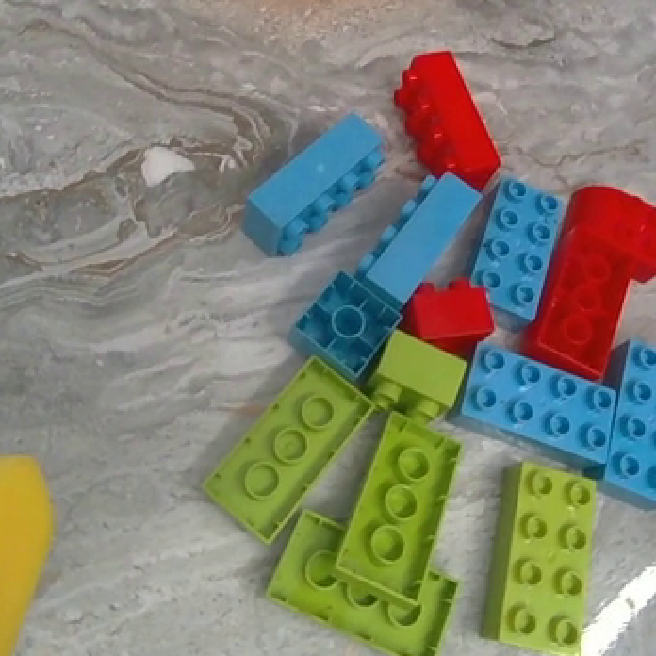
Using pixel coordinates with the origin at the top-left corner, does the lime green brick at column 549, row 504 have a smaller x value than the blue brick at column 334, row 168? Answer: no
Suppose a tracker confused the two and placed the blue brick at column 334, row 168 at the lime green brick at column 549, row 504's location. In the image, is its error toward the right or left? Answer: right
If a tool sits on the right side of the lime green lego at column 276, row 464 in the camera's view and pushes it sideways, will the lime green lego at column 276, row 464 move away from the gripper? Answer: yes
